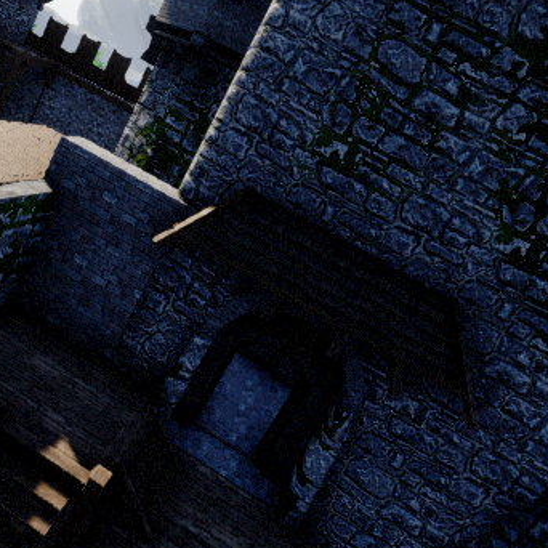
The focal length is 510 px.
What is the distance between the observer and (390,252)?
32.6 ft

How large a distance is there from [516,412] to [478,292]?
7.64ft

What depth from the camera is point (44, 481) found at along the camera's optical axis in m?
7.54

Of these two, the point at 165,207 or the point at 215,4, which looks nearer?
the point at 165,207

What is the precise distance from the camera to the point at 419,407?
10593mm

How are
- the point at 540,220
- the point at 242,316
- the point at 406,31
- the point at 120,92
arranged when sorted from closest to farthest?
the point at 406,31 → the point at 540,220 → the point at 242,316 → the point at 120,92

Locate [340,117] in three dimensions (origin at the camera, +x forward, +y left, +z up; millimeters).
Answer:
(9443, -1153, 2881)

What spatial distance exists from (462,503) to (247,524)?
4102mm

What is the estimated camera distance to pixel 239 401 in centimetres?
1431

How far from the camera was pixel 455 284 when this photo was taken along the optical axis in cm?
1000

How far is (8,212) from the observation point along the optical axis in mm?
8384

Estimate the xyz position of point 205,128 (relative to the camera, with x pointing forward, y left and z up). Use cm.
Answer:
(1443, 202, 424)

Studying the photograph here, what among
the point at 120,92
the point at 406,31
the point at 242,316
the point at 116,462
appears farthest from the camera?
the point at 120,92

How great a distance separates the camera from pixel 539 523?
35.1 feet

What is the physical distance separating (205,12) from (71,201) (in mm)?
6996

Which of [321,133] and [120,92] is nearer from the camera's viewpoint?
[321,133]

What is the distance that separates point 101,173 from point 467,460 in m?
8.93

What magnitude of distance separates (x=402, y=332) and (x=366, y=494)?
363 cm

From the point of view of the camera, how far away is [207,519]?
9850mm

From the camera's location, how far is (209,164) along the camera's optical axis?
9.86 m

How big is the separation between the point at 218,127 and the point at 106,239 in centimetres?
324

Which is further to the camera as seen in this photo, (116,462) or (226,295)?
(226,295)

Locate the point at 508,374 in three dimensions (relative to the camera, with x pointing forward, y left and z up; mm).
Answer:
(10306, -4095, -1727)
